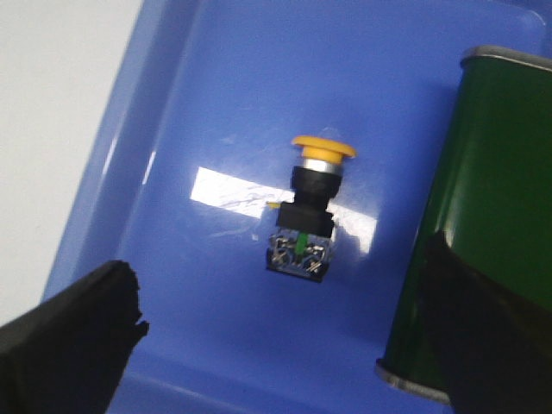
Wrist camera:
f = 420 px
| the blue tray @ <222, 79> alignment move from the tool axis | 3 centimeters to the left; 4 centimeters up. |
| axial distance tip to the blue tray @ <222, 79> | 18 centimeters. |
